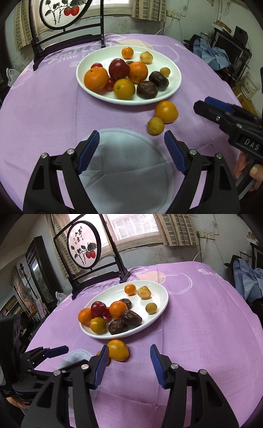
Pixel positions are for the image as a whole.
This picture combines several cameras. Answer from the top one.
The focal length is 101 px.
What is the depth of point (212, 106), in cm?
9.4
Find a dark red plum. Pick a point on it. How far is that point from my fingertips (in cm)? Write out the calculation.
Where the fingertips would meet: at (131, 131), depth ≈ 13.1 cm
Dark red plum: at (118, 68), depth ≈ 16.4 cm
Forward = object depth - fingertip depth = 16.4 - 13.1 = 3.3 cm
Right of the fingertips ≈ -2.1 cm
Down from the fingertips ≈ -9.5 cm
Total distance = sqrt(forward^2 + right^2 + down^2) = sqrt(3.3^2 + (-2.1)^2 + (-9.5)^2) = 10.3 cm
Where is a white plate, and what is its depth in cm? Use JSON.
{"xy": [174, 87], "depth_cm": 19.5}
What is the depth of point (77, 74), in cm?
18.6
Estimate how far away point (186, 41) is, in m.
0.92
